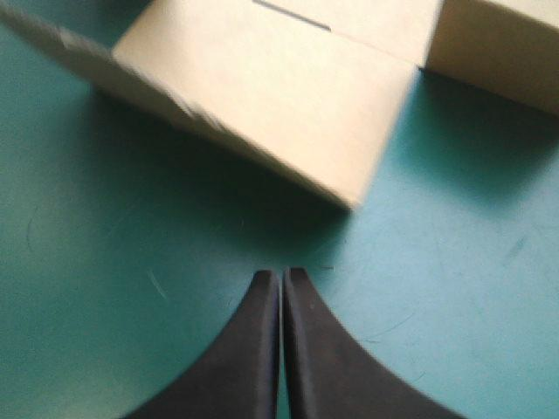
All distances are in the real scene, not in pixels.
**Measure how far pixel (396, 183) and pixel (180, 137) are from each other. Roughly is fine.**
approx. 128 mm

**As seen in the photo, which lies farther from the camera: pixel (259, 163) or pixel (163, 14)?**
pixel (163, 14)

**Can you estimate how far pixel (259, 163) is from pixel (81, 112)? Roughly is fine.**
approx. 116 mm

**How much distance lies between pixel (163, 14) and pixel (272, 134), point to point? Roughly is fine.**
approx. 121 mm

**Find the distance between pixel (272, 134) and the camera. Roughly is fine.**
approx. 256 mm

